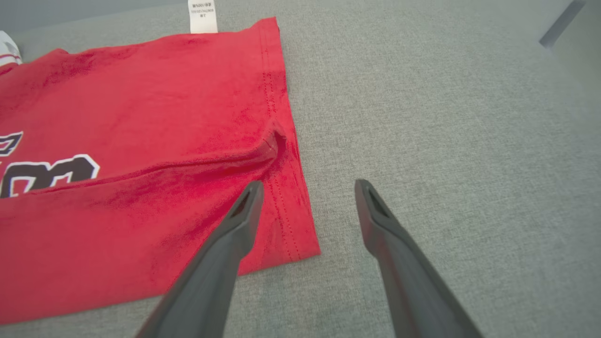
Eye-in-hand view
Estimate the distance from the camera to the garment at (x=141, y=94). The range from the camera to the garment at (x=141, y=94) is 19.7 centimeters.
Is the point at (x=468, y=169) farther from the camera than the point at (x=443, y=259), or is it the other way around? Comparing how far the point at (x=468, y=169) and the point at (x=443, y=259) are from the camera, the farther is the point at (x=468, y=169).
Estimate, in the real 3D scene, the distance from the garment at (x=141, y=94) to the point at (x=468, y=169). The segment joining the garment at (x=141, y=94) and the point at (x=468, y=169) has a length of 27.0 centimeters.
